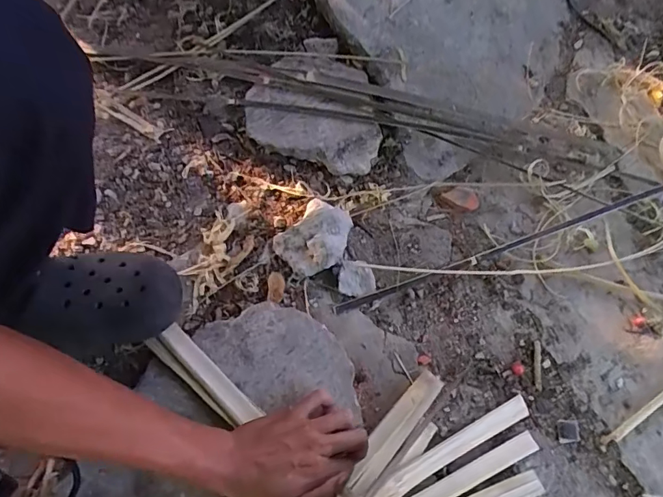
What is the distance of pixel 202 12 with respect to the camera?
89.7 centimetres

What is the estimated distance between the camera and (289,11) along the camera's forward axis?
849 millimetres

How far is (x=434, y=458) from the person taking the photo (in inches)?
22.26

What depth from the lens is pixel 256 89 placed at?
2.557ft

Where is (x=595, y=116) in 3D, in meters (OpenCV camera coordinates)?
(0.437, -0.218, 0.776)

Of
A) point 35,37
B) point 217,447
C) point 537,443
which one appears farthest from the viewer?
point 537,443

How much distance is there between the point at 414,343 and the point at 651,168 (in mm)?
470

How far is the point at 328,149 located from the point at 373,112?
9.7cm

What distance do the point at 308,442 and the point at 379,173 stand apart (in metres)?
0.411

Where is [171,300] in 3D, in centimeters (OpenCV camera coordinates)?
(-19.5, 6.3, 57.9)

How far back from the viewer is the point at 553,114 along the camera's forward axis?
784 millimetres

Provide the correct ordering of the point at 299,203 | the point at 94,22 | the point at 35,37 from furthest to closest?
1. the point at 94,22
2. the point at 299,203
3. the point at 35,37

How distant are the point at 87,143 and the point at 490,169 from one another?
570 mm

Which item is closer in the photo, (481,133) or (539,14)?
(481,133)

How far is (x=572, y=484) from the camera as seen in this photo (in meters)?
0.581

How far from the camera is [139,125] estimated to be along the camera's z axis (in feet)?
2.585

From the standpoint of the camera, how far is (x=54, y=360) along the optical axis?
0.347m

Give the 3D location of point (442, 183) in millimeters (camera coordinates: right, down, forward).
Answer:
(170, -100, 723)

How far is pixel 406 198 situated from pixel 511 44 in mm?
360

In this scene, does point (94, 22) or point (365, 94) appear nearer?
point (365, 94)

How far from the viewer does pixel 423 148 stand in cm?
74.0

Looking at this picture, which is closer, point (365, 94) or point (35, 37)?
point (35, 37)

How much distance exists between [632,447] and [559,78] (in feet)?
1.949
